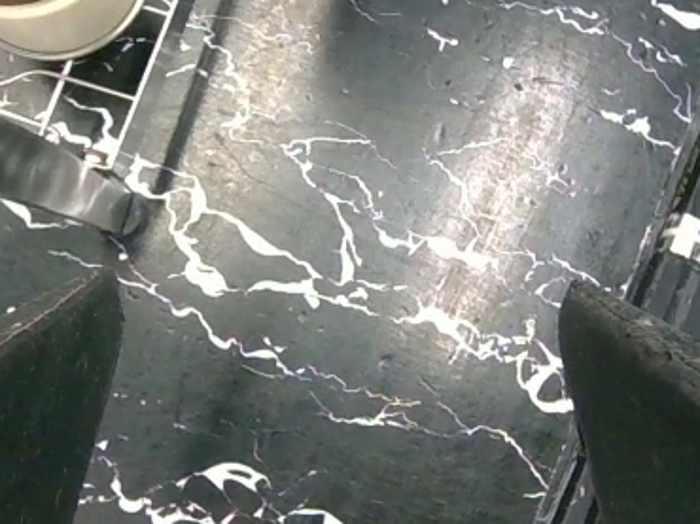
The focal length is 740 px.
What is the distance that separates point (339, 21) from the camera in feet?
1.146

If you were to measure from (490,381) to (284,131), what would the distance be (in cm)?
15.1

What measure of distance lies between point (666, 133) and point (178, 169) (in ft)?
0.785

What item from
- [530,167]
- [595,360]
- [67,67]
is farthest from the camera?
[530,167]

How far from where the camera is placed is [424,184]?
351mm

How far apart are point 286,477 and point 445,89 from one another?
19.4 cm

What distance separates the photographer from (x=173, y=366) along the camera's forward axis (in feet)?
1.098

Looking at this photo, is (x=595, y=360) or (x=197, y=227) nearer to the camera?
(x=595, y=360)

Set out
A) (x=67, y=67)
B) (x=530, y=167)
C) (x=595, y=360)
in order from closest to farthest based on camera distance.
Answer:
(x=595, y=360) → (x=67, y=67) → (x=530, y=167)

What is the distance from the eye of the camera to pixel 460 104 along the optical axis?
354mm

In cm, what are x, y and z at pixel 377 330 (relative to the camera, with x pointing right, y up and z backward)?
(1.3, -3.1, -34.6)

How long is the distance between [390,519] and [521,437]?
0.070 meters

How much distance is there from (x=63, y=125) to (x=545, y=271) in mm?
235

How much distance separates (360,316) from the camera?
1.132 ft

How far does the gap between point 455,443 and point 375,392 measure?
0.143ft

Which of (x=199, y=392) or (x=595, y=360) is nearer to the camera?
(x=595, y=360)

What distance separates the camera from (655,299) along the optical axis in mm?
365

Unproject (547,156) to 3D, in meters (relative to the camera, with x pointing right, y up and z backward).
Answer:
(0.096, 0.052, -0.358)

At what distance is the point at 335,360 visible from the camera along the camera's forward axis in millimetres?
343

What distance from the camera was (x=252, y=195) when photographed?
1.120ft

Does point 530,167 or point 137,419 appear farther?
point 530,167

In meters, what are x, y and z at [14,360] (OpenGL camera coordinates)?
(-0.046, -0.013, -0.103)

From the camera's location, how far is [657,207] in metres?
0.364
